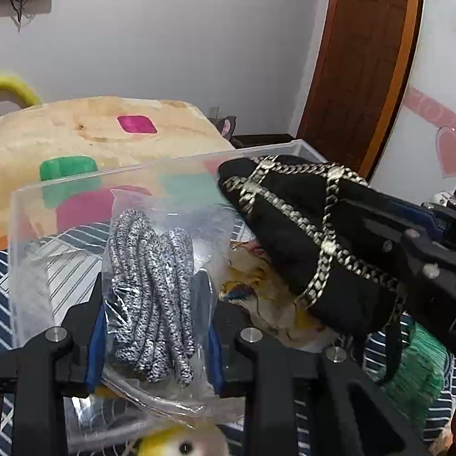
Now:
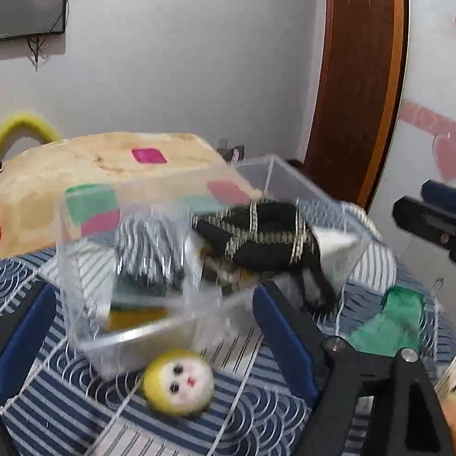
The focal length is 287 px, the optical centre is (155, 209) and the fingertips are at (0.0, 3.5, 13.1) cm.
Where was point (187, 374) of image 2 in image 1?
[198, 453]
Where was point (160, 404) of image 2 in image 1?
out of view
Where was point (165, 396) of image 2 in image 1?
out of view
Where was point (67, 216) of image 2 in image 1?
[38, 201]
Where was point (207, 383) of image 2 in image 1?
out of view
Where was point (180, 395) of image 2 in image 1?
out of view
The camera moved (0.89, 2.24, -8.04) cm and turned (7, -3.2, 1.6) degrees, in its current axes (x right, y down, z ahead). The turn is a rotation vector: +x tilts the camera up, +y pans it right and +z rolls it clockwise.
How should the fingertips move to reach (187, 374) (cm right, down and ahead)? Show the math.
Match in image 1: (198, 453)
Lens distortion: too large to triangulate
Depth: about 16.5 cm
Right of the camera: about 2.1 cm
Down from the camera: about 10.8 cm
From the fingertips = (right, down, depth) - fingertips = (2.1, 10.8, 16.5) - (0.0, 3.5, 13.1) = (2.1, 7.3, 3.4) cm
Is that point where the fingertips would close? no
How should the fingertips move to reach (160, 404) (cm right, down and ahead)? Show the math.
Match in image 1: out of view, so can't triangulate
Depth: about 15.7 cm
Right of the camera: about 0.3 cm
Down from the camera: about 12.8 cm
From the fingertips = (right, down, depth) - fingertips = (0.3, 12.8, 15.7) - (0.0, 3.5, 13.1) = (0.3, 9.3, 2.6) cm
Is that point where the fingertips would close? no
